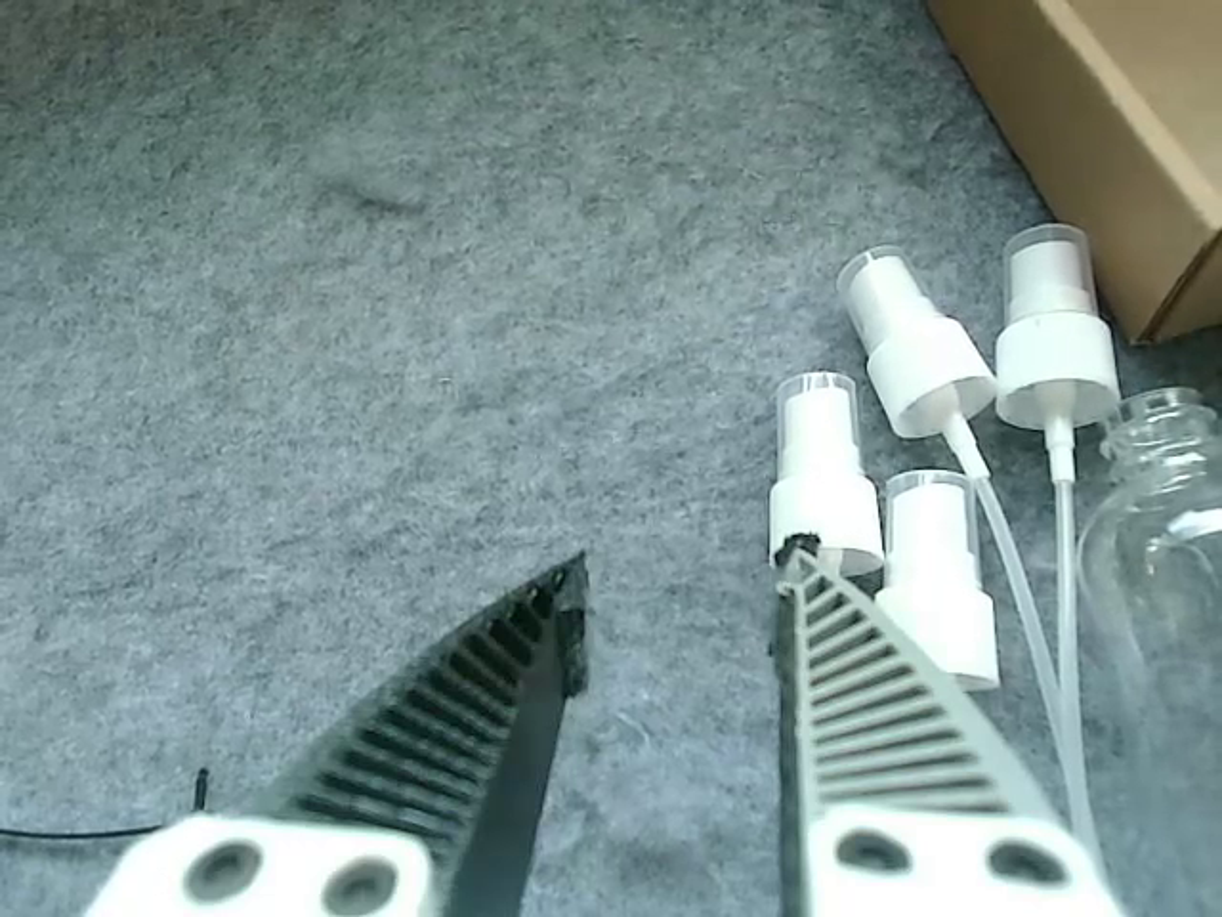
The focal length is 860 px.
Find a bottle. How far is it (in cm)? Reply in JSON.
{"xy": [1152, 539], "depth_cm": 17.8}
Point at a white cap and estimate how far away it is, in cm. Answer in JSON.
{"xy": [930, 597], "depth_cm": 17.0}
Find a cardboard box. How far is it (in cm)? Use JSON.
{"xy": [1100, 90], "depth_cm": 17.3}
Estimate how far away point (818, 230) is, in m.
0.22
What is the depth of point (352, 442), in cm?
22.6
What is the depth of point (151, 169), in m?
0.28
